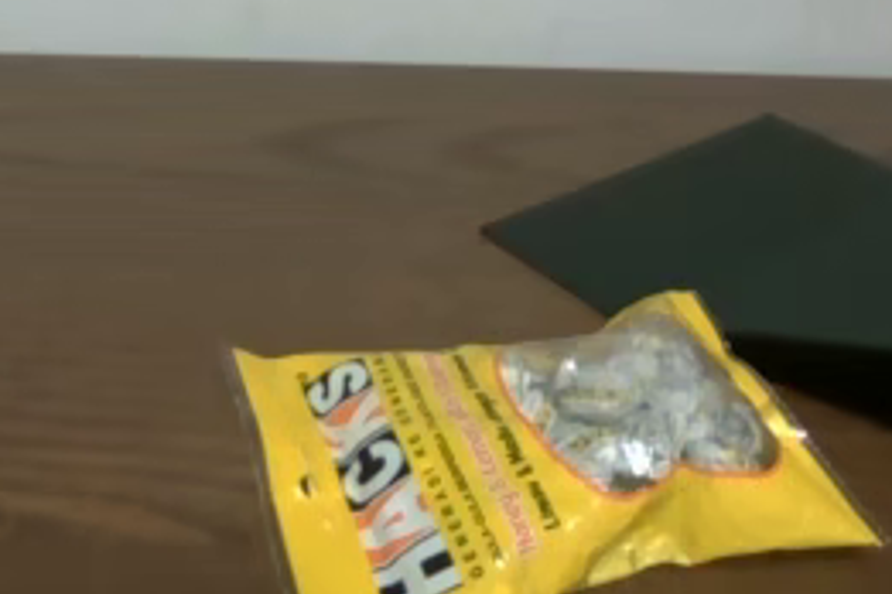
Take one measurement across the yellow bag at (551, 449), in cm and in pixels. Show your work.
Physical size ≈ 15.5 cm
Edges: (277, 527), (767, 388)
Apparent size = √((767 − 277)² + (527 − 388)²) = 509 px
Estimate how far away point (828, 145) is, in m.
0.55
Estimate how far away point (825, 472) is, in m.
0.33
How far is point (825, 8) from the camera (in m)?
0.62
